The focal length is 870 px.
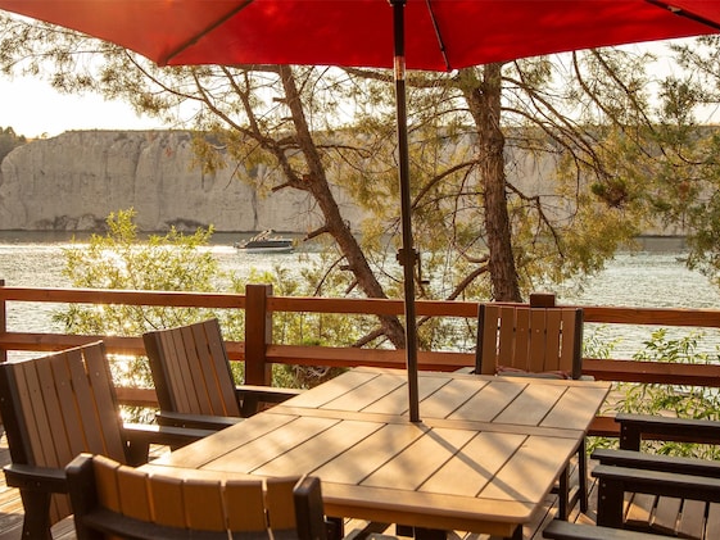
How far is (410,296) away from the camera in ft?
8.43

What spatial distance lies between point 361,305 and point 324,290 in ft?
24.5

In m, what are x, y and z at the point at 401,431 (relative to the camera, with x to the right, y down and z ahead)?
(0.12, 0.47, 2.50)

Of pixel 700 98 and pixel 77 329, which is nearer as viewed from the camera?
pixel 700 98

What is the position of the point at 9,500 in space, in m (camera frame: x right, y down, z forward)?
(-1.59, 1.05, 3.95)

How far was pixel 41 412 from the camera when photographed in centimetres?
251

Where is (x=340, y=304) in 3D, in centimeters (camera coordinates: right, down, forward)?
(-11, 19, 484)

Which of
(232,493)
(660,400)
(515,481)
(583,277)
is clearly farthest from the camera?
(583,277)

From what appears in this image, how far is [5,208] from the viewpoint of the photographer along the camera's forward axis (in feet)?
137

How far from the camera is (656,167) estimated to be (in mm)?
9301

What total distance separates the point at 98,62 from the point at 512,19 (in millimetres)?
8480

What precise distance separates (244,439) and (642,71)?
8.08 m

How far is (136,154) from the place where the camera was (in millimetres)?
44003

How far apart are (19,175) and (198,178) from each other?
8.43 meters

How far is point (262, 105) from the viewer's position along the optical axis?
437 inches

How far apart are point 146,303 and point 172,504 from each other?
380 cm

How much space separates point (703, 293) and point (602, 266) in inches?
694

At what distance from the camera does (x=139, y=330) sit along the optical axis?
17942 mm

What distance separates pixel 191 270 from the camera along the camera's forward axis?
60.3 ft

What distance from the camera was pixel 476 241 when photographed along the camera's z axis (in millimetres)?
11328

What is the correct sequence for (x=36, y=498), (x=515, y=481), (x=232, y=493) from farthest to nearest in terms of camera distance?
(x=36, y=498) > (x=515, y=481) > (x=232, y=493)

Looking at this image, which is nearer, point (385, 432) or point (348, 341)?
point (385, 432)

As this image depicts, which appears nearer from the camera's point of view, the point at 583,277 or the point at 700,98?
the point at 700,98
